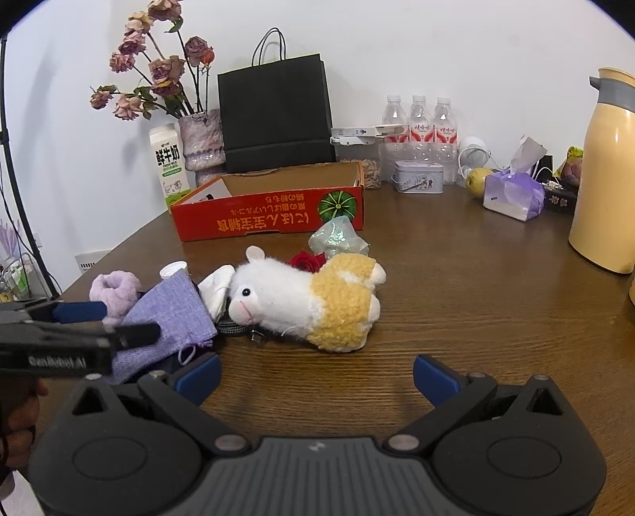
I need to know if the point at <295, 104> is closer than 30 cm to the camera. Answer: no
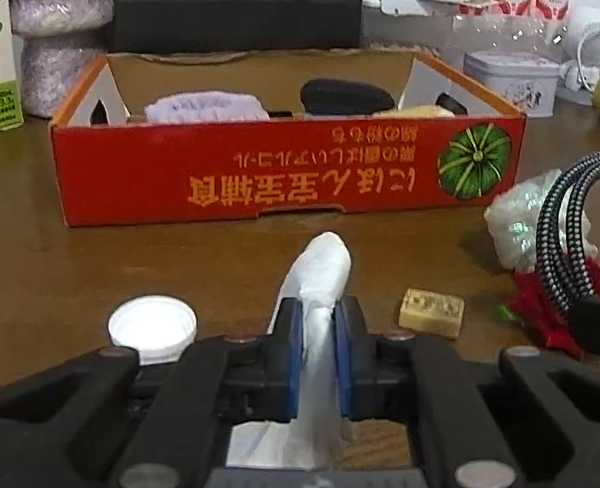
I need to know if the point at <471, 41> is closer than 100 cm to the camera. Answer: yes
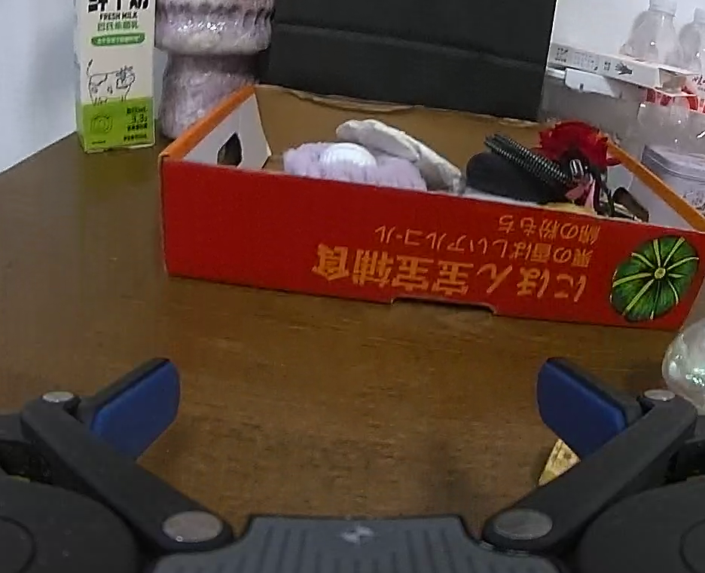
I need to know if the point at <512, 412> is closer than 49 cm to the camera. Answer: yes
